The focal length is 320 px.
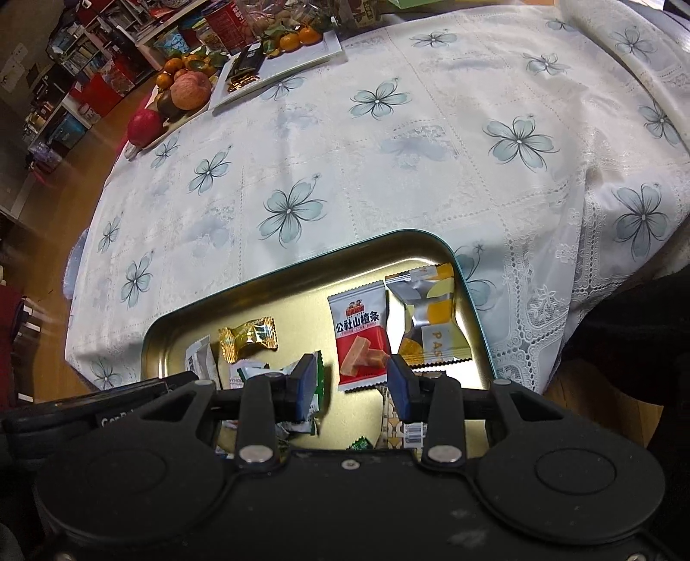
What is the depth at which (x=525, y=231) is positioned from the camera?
0.240 metres

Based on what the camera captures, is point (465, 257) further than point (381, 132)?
No

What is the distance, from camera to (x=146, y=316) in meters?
0.339

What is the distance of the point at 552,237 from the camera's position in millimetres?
235

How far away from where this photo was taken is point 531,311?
213 mm

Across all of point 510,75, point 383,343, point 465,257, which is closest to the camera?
point 383,343

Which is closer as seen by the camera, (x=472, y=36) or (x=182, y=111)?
(x=472, y=36)

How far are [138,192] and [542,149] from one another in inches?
23.90

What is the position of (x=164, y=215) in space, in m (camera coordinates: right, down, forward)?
(-0.273, -0.097, 0.403)

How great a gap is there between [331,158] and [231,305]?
18.8 centimetres

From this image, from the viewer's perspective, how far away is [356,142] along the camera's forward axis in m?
0.335

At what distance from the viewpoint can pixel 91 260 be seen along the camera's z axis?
0.449 metres

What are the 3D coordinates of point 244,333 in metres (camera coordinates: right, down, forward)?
(-0.092, 0.043, 0.261)

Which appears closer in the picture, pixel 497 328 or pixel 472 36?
pixel 497 328

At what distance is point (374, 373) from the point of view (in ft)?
0.733

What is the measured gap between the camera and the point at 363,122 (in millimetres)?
345

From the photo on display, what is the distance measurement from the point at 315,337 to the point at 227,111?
42.6 cm

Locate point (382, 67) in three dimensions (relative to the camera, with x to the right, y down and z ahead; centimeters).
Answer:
(4.3, -30.6, 38.3)

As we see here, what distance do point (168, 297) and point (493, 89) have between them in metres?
0.460

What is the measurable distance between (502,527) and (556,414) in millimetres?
40

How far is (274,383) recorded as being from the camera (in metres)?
0.095

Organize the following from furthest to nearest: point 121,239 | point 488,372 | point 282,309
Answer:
point 121,239
point 282,309
point 488,372

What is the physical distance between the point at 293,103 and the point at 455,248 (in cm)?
32.2
